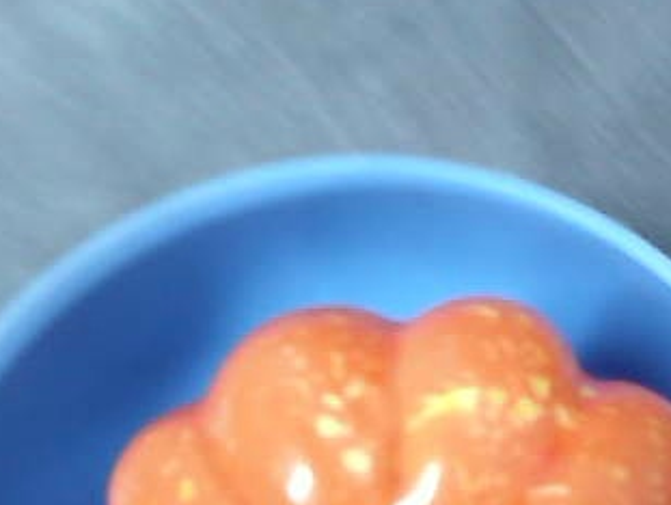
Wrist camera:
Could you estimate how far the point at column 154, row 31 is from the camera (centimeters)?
around 22.2 centimeters
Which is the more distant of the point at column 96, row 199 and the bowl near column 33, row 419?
the point at column 96, row 199
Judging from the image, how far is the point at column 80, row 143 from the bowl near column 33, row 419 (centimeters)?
around 8.1 centimeters
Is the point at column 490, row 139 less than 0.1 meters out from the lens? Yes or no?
no
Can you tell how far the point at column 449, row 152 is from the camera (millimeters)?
around 200 millimeters
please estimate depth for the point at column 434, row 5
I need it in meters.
around 0.211 meters
